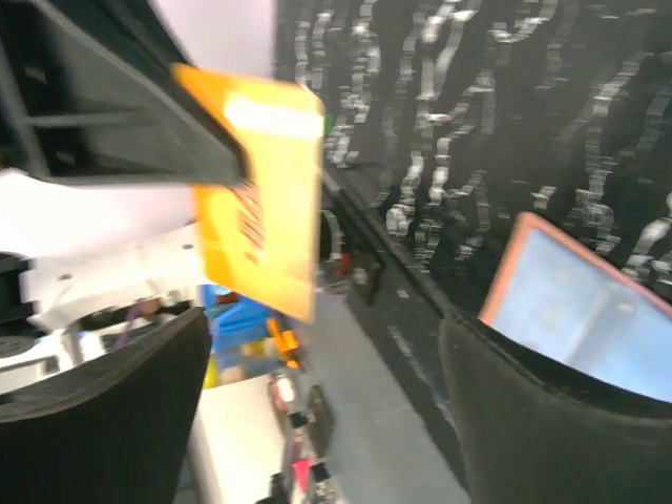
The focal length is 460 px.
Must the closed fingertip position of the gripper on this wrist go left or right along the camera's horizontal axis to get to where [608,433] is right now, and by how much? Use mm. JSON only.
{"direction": "right", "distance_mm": 42}

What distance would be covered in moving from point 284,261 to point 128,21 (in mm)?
96

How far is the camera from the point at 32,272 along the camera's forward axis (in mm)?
437

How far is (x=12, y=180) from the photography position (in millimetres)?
639

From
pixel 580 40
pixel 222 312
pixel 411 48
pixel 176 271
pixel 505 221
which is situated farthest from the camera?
pixel 222 312

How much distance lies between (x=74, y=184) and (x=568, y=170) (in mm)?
254

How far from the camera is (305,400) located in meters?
0.836

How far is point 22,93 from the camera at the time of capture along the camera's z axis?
5.89 inches

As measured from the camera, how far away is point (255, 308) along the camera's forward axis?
917 mm

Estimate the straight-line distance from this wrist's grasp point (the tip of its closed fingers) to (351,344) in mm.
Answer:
463

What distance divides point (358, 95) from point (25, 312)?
0.388 metres

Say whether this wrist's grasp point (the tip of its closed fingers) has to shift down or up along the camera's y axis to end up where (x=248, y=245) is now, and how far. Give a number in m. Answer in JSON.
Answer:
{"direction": "up", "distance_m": 0.023}

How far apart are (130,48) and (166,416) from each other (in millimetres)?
112

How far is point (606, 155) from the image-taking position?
244 mm

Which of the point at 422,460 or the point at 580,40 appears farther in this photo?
the point at 422,460

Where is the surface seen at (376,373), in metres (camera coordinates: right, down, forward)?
(0.048, 0.145, 0.545)

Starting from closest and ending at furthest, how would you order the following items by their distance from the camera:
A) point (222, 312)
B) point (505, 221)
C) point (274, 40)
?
point (505, 221) → point (274, 40) → point (222, 312)

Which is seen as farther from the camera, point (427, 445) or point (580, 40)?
point (427, 445)

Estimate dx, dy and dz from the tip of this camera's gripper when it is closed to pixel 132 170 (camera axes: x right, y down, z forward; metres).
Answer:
(-0.069, -0.050, 0.013)

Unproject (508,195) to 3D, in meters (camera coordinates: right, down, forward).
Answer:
(0.117, -0.038, 0.311)

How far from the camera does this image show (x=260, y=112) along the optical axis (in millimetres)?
136

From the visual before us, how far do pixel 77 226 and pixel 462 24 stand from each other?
660 millimetres

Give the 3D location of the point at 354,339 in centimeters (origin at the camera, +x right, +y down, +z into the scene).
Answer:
(2.3, 11.3, 58.7)

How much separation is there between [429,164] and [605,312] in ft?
0.598

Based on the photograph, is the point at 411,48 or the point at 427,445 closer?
the point at 411,48

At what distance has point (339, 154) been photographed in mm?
529

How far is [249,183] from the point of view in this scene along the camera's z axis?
15.1cm
